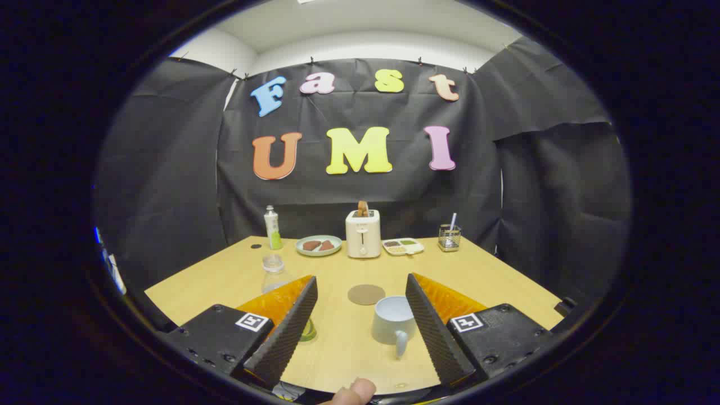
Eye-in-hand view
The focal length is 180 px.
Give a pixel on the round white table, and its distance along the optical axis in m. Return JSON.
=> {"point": null, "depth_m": null}
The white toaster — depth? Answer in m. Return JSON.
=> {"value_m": 0.631}
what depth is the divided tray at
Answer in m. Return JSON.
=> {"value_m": 0.706}
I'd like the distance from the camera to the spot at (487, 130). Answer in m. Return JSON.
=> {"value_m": 0.916}
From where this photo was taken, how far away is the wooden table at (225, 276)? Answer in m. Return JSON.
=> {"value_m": 0.394}
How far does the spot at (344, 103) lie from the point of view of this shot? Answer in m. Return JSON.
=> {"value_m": 0.905}
